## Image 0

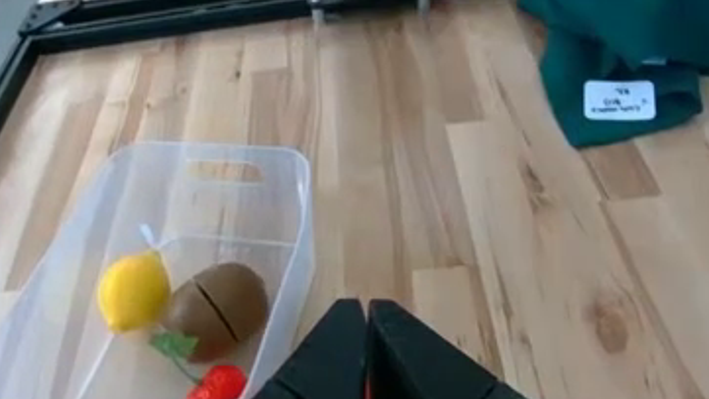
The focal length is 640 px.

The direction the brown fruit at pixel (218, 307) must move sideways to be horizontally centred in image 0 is right.
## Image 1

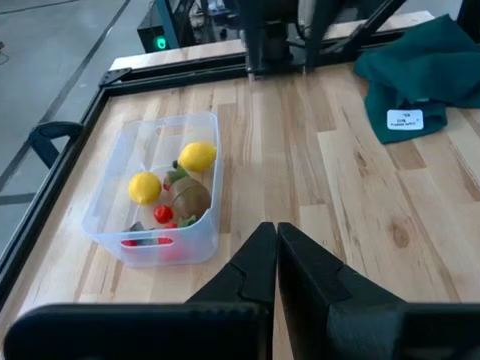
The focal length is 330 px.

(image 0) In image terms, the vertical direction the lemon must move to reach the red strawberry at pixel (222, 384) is down.
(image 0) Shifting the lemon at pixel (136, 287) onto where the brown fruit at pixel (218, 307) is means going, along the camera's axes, 0.06 m right, 0.01 m down and 0.02 m back.
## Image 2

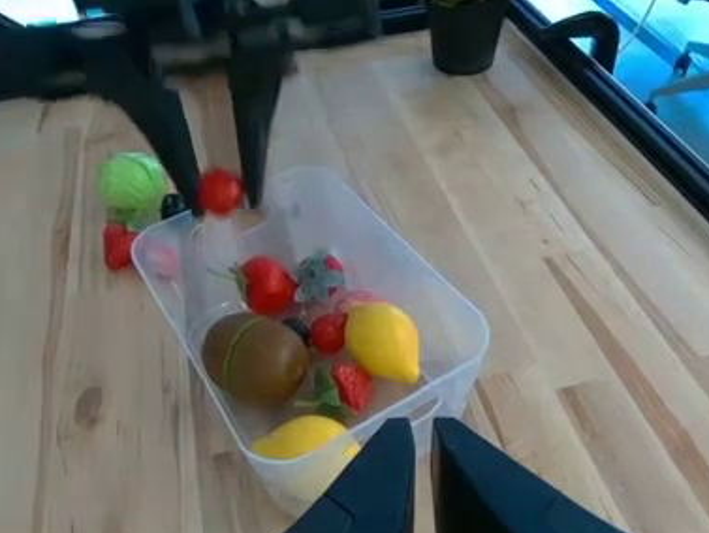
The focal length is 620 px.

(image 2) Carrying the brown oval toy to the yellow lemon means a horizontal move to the right in the frame.
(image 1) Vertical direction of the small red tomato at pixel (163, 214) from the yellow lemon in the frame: down
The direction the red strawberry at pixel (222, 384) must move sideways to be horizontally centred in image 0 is right.
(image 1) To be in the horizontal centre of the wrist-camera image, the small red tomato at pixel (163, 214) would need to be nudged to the right.
